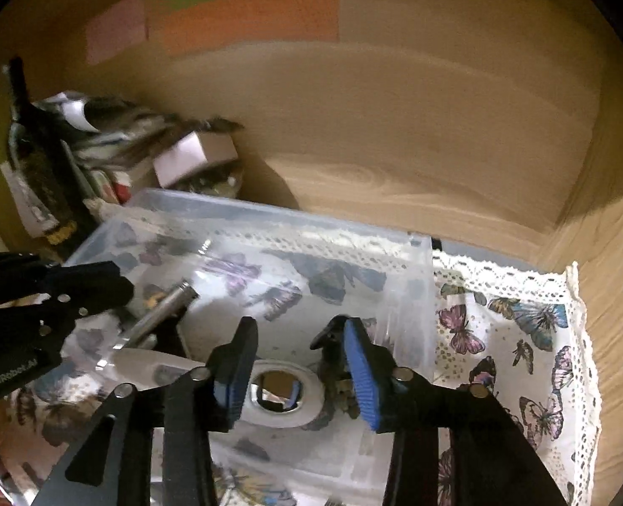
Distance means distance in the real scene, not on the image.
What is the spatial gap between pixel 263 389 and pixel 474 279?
22.5cm

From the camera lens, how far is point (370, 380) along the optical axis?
7.7 cm

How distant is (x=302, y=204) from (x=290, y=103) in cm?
12.8

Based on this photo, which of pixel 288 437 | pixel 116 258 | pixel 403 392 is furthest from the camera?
pixel 116 258

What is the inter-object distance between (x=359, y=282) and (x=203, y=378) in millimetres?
178

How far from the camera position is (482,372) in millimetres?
163

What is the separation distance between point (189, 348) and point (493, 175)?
0.345 metres

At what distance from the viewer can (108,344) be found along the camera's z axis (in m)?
0.166

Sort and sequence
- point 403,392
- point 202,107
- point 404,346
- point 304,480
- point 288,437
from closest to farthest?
point 403,392 → point 304,480 → point 288,437 → point 404,346 → point 202,107

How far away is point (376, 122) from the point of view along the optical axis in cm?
23.7

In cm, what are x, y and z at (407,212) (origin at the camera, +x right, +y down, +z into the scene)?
(11.6, -4.9, 29.7)

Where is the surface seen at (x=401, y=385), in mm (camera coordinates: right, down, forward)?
(29, 42, 73)

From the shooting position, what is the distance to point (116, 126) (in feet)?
0.697

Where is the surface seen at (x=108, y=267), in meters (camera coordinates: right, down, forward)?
(-0.127, 0.008, 0.127)

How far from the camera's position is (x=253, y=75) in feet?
0.739

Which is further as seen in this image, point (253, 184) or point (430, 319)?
point (253, 184)

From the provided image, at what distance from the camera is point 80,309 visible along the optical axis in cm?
9.3

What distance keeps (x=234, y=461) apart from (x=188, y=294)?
130 mm

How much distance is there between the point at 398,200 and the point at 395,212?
1.7 cm

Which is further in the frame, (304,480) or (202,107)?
(202,107)

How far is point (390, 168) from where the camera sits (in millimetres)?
267

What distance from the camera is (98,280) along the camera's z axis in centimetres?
12.0

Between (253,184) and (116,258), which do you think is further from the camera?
(253,184)
